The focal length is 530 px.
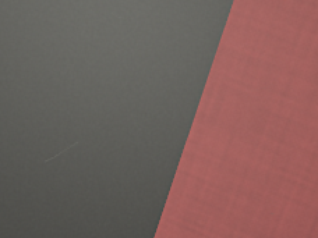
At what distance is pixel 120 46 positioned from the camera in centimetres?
29.0

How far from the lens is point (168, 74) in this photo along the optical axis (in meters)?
0.28

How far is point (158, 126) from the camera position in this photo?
0.953 feet

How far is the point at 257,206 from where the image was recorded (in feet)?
0.91

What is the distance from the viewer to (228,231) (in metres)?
0.28

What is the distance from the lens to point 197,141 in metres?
0.28
